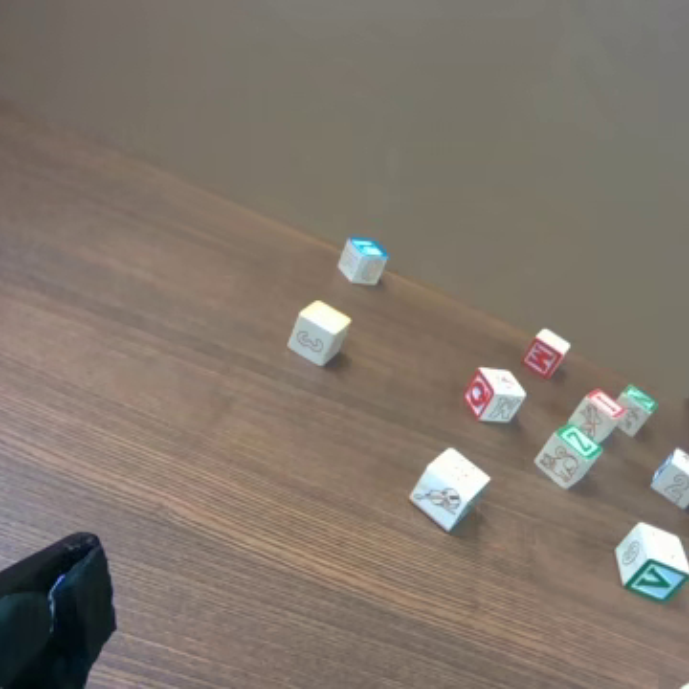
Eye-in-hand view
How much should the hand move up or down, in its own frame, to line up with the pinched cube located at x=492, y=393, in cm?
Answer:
Down: 15.7 cm.
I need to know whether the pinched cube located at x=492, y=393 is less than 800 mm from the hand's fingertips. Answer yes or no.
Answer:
Yes.
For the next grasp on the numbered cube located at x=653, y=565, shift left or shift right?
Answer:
Right.
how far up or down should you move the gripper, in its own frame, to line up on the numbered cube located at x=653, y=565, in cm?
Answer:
Down: 20.6 cm.
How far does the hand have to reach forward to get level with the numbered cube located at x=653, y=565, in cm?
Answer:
Approx. 20.2 cm.
